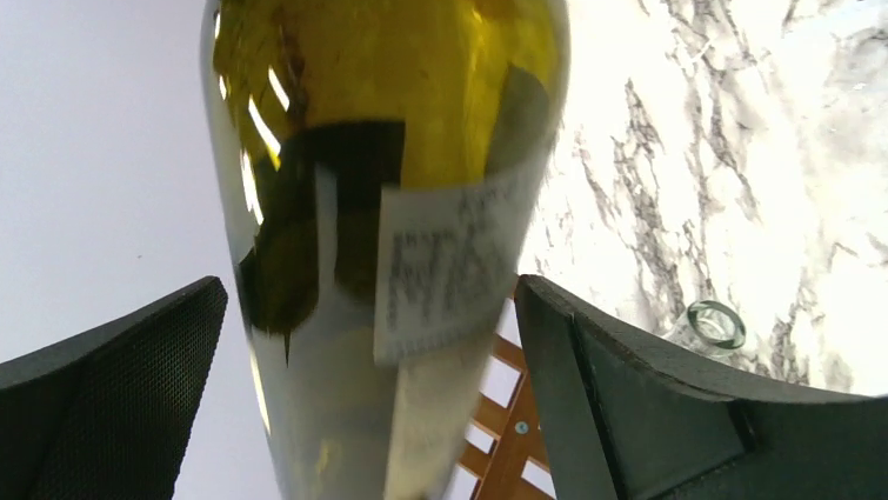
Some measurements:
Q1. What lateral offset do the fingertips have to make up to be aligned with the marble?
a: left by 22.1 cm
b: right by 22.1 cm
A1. b

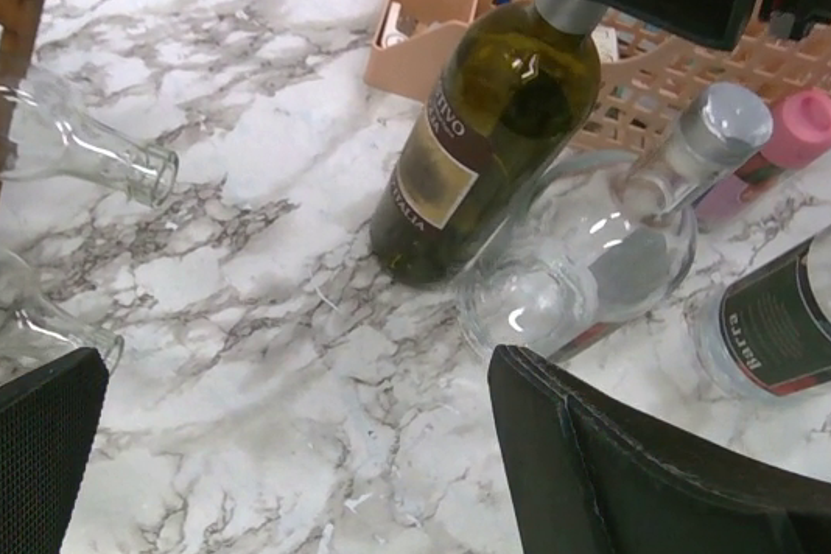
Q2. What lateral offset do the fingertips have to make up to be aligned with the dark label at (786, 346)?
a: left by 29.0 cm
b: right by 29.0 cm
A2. b

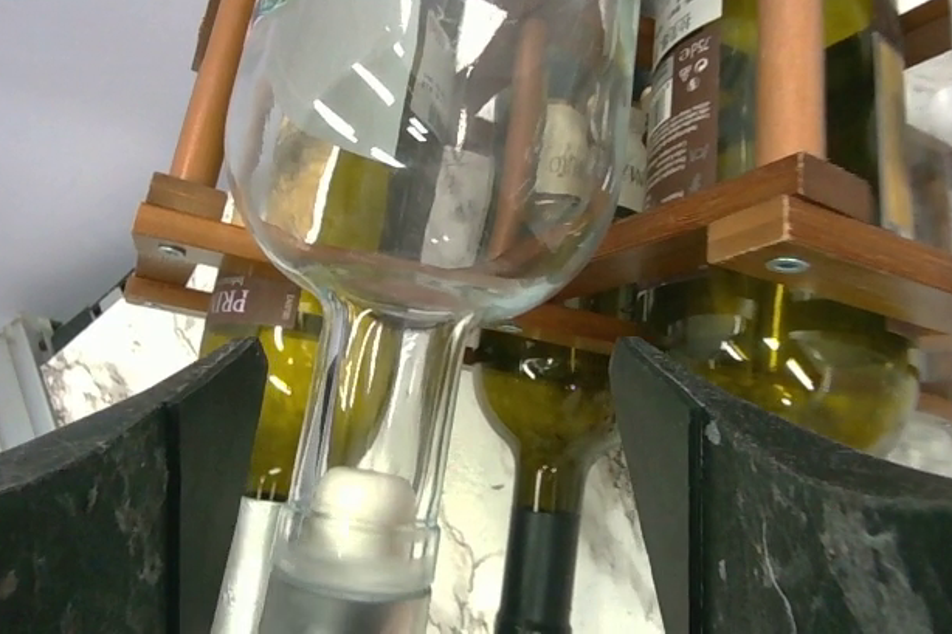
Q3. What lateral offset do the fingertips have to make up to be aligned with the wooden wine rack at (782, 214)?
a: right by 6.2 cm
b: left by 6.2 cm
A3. a

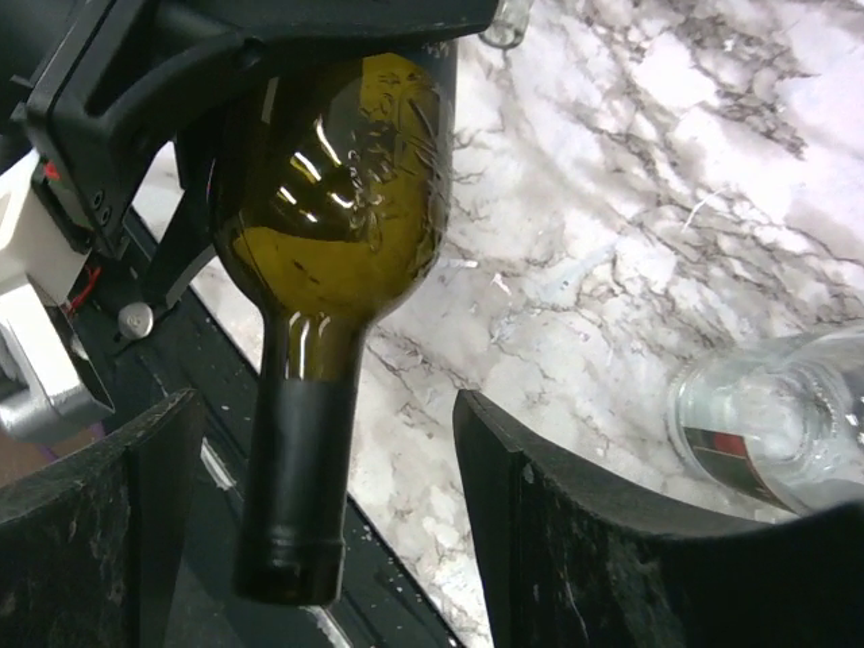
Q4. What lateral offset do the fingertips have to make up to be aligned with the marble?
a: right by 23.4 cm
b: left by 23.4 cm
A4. a

